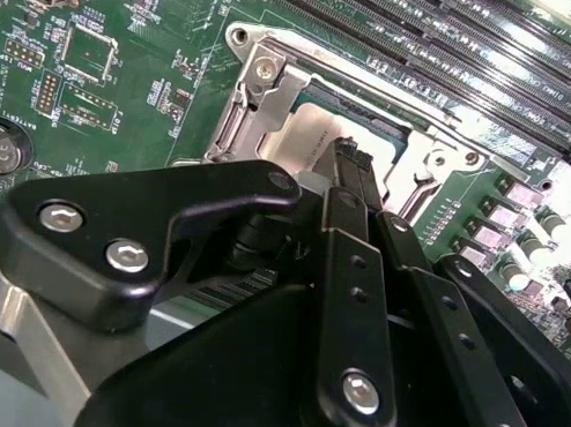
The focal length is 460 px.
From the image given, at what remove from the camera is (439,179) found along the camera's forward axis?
0.166m

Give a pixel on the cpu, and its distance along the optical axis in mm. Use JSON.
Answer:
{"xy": [311, 141], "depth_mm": 161}

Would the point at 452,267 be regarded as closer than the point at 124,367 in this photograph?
No

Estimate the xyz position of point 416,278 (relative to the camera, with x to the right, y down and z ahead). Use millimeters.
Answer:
(29, 15, 101)

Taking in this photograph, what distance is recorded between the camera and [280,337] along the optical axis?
0.260 ft

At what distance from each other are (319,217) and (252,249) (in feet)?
0.062

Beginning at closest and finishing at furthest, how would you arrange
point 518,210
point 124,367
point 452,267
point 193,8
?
point 124,367 → point 452,267 → point 193,8 → point 518,210

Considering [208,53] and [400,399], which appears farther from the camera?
[208,53]

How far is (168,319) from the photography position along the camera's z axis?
212mm

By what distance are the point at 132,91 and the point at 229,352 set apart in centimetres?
12.3

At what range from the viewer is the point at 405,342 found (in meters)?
0.091

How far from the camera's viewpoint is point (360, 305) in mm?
83

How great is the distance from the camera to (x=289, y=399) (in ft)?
0.224

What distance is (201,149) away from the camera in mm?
174

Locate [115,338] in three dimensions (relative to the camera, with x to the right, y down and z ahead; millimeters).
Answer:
(-27, 20, 74)

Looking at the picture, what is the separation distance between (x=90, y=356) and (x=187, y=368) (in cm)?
1.6

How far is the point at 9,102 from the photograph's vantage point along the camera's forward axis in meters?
0.172

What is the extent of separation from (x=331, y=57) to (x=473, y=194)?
0.076 metres
